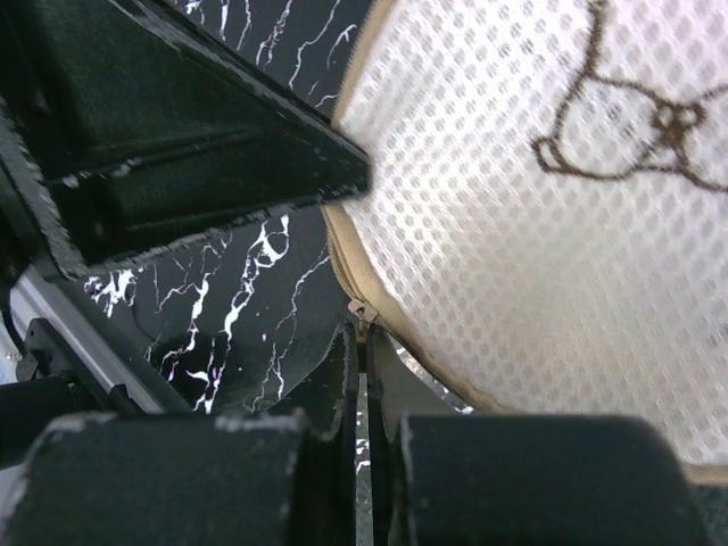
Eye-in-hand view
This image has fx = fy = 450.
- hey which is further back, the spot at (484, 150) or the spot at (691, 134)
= spot at (484, 150)
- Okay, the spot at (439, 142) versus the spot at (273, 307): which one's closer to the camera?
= spot at (439, 142)
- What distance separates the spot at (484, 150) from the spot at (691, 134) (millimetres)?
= 44
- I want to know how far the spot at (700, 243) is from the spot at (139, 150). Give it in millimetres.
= 128
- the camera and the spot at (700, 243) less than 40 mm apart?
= Nope
